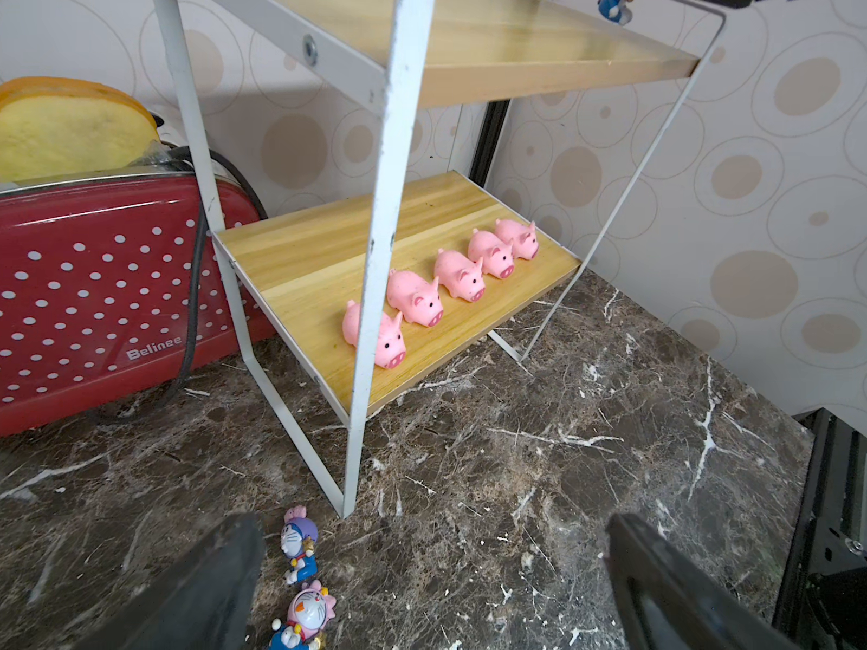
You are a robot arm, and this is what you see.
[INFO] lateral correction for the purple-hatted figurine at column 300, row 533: left
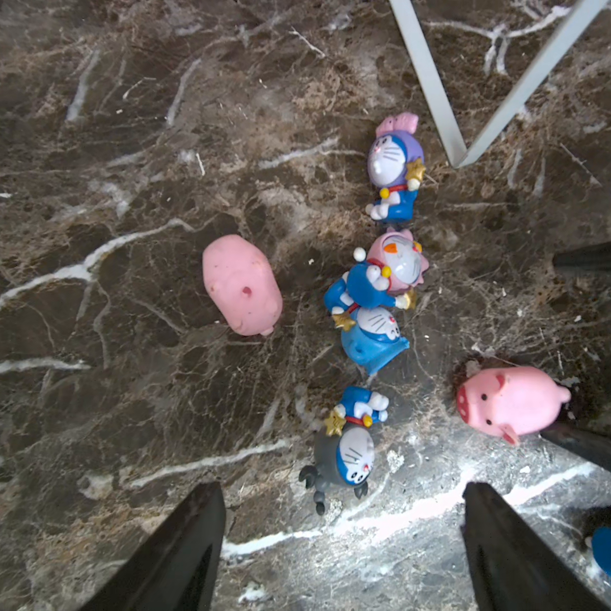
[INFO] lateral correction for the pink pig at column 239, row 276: left
